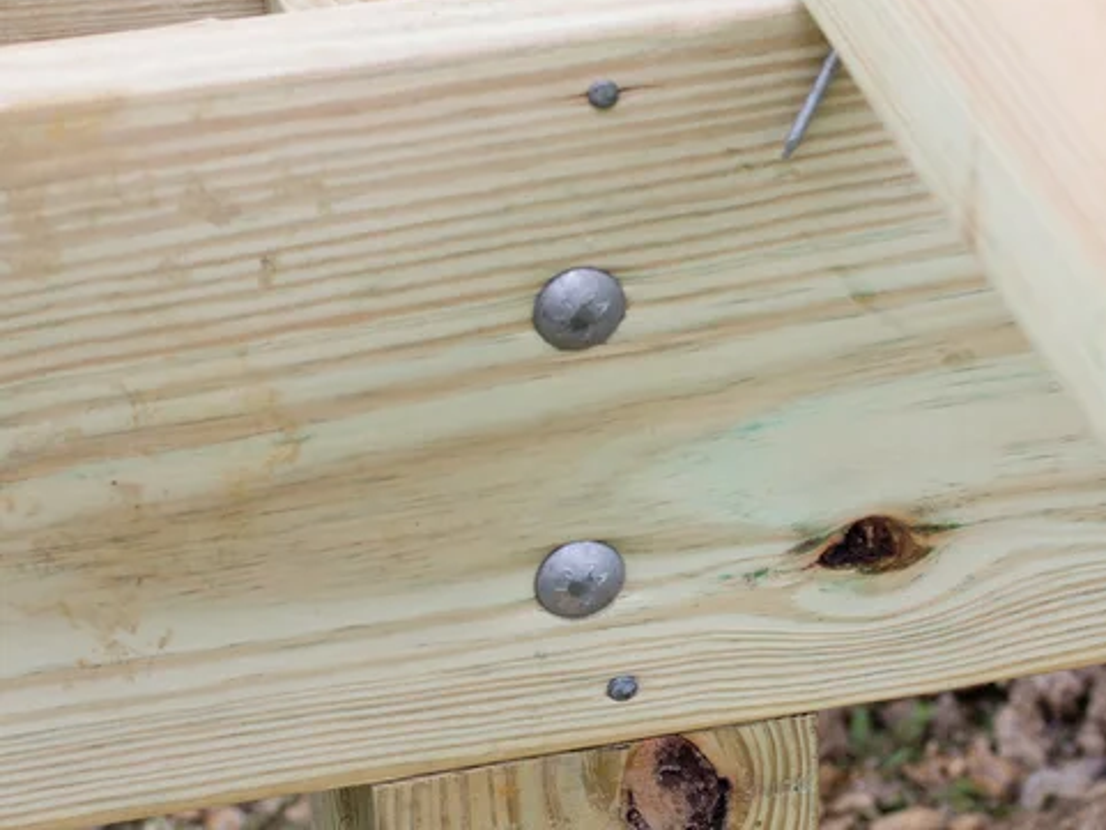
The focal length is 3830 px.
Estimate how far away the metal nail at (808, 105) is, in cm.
109.3
